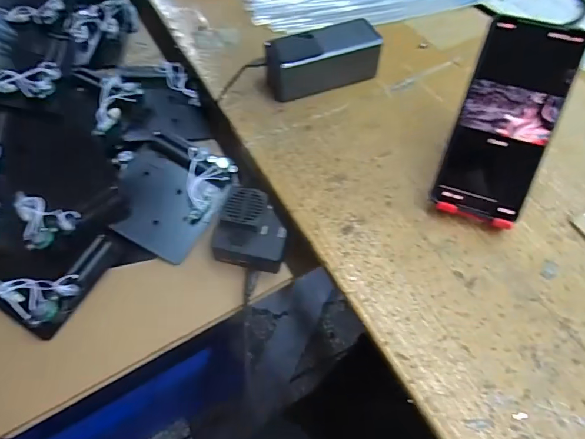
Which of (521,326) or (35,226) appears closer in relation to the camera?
(521,326)

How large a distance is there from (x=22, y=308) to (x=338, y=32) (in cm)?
43.0

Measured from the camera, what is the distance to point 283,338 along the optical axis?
3.534 ft

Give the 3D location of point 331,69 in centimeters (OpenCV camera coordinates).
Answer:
(4.4, -16.9, 47.1)

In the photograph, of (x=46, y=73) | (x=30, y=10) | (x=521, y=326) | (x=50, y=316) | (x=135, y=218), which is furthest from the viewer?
(x=30, y=10)

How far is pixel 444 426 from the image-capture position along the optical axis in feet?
0.97

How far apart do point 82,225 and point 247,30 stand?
33.9cm

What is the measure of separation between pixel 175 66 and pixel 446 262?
429 millimetres

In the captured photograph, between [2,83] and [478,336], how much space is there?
0.56m

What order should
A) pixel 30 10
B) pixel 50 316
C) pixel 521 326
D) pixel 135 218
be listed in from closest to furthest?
1. pixel 521 326
2. pixel 50 316
3. pixel 135 218
4. pixel 30 10

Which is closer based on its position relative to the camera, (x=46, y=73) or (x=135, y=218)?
(x=135, y=218)

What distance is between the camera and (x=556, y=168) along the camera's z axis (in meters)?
0.42

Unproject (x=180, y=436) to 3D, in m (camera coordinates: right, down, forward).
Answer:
(-0.270, 0.526, 1.016)

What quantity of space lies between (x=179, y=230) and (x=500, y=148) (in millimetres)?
322

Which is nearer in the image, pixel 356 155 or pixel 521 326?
pixel 521 326

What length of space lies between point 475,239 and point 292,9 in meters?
0.41

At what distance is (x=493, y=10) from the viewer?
23.39 inches

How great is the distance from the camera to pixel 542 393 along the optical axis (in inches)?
12.12

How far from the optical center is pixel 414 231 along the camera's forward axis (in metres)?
0.39

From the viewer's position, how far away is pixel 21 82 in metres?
0.49

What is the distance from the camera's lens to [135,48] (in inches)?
25.01

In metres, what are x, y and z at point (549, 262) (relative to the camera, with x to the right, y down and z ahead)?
(0.222, 0.037, 0.361)

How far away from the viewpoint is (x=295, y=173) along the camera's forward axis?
0.43 m
